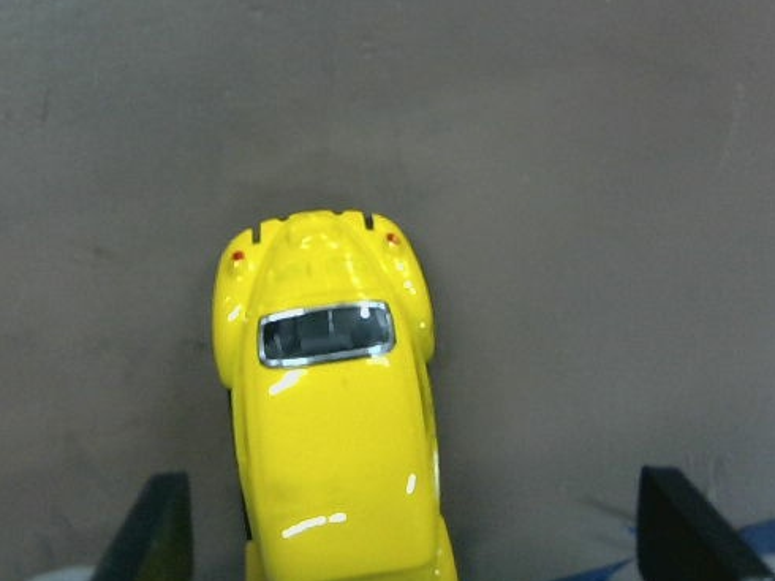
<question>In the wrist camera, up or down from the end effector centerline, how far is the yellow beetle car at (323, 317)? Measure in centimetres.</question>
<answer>Up by 4.2 cm.</answer>
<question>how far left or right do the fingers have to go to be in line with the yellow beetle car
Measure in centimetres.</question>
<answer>Left by 1.8 cm.</answer>
